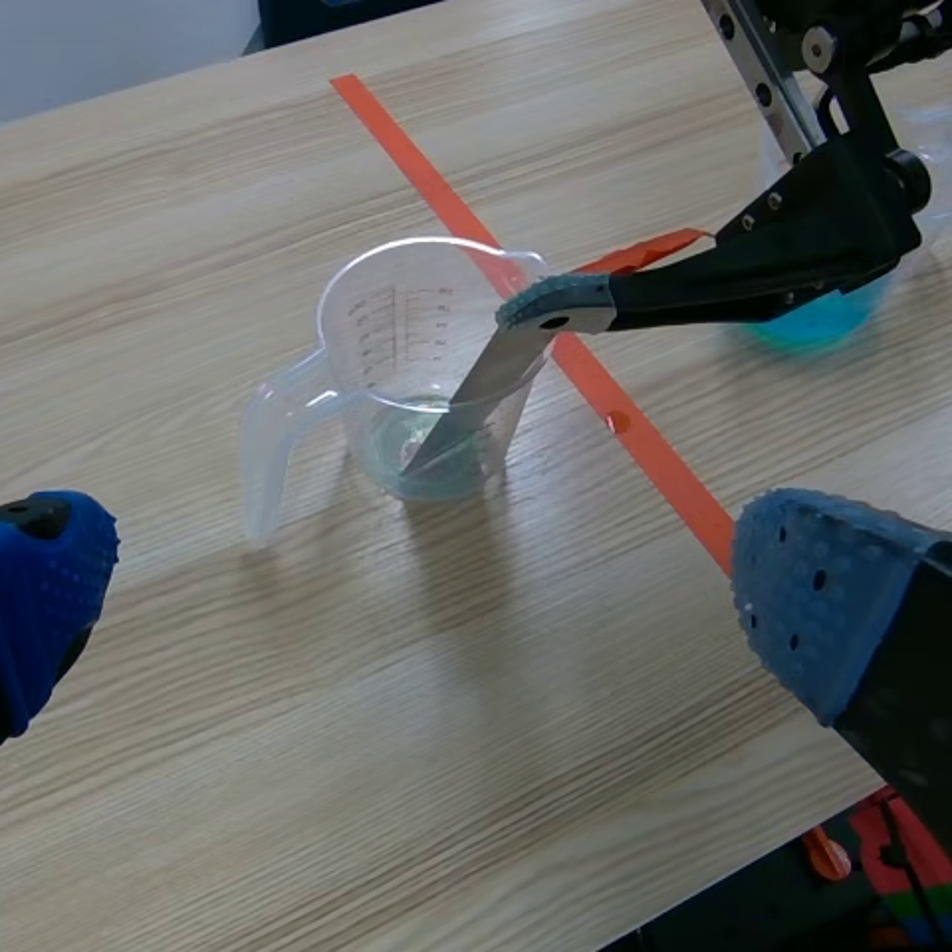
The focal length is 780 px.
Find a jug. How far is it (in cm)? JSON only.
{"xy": [407, 308], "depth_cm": 35.1}
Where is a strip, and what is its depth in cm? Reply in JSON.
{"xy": [711, 524], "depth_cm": 34.8}
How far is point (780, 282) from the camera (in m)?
0.193
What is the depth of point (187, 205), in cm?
49.1
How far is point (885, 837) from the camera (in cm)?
28.0
